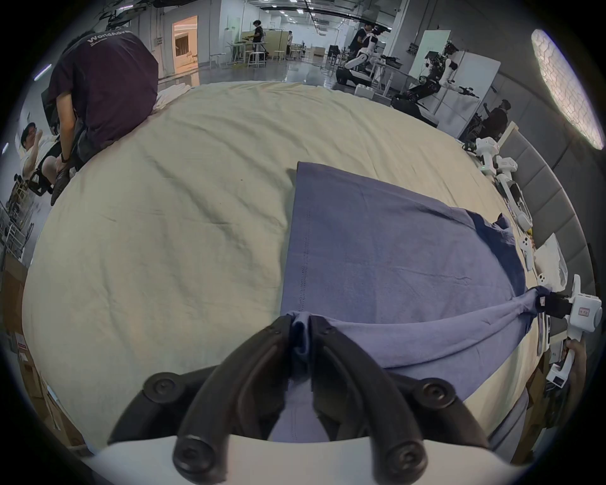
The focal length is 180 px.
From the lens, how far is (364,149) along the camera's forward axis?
0.31 metres

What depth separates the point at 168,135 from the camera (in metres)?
0.27

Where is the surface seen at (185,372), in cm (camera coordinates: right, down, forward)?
(-10.7, 11.6, 11.0)

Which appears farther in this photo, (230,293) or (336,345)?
(230,293)

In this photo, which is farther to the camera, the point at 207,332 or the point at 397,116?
the point at 397,116

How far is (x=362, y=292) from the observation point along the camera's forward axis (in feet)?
0.56

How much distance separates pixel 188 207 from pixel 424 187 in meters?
0.40

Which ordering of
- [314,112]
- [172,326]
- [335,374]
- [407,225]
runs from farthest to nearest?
[314,112]
[407,225]
[172,326]
[335,374]

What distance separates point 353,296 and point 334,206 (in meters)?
0.11

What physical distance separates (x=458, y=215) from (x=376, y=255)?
9.79 inches

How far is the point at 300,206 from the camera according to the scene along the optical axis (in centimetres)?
21.1

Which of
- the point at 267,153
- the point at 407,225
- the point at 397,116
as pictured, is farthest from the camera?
the point at 397,116

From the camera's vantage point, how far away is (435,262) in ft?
0.68

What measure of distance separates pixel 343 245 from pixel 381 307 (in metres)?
0.08

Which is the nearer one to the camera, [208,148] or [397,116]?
[208,148]

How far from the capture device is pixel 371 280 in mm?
179

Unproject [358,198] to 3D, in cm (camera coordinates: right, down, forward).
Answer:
(7.5, -6.1, 23.3)

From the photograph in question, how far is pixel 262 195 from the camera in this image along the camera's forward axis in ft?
0.70

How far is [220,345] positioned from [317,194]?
0.20 metres

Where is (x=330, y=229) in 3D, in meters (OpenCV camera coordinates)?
(0.031, -0.016, 0.202)

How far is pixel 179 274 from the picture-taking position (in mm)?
152

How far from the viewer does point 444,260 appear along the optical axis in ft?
0.69

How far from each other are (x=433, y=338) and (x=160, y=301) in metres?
0.29
